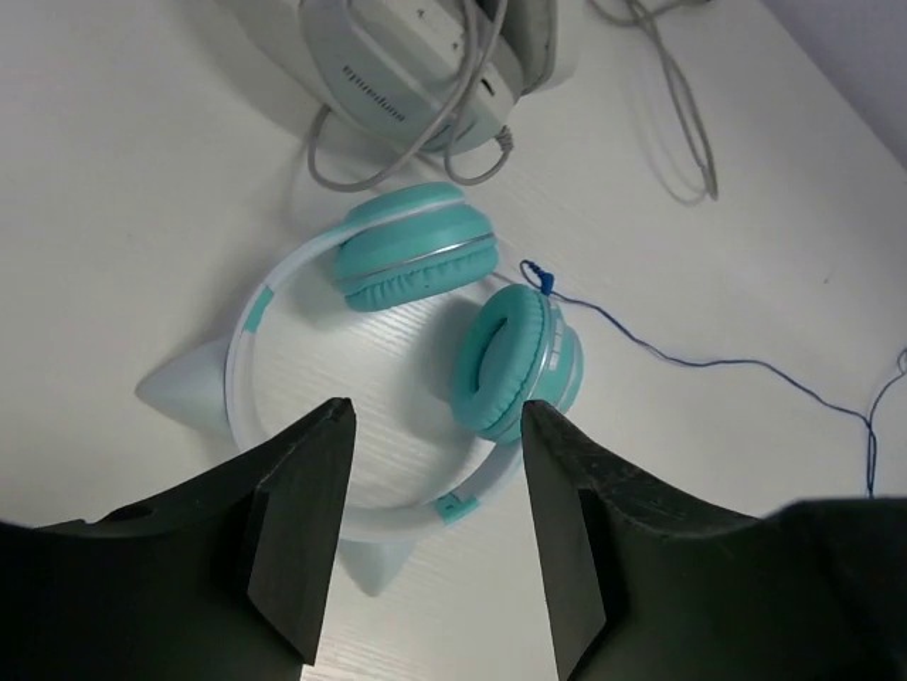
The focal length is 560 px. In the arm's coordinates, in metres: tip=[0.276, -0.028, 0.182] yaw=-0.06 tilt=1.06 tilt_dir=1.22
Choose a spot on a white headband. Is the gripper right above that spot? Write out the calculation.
White headband: pixel (248, 355)
Where the gripper would land: (304, 406)
Gap right in the image ≈ -0.033 m
Gap up in the image ≈ 0.026 m
Image right, in the arm's axes = (cos(yaw), sin(yaw)) = (cos(-0.06), sin(-0.06)) = (0.998, -0.060)
Image up, in the arm's axes = (-sin(yaw), cos(yaw)) = (0.060, 0.998)
Move = gap right × image right + gap up × image up = -0.033 × (0.998, -0.060) + 0.026 × (0.060, 0.998) = (-0.031, 0.028) m
New position = tip + move = (0.276, -0.028) + (-0.031, 0.028) = (0.245, 0.000) m
Length of the move = √((-0.031)² + 0.028²) = 0.042 m
Lined up (within 0.02 m)? 0.042 ≥ 0.02, so no
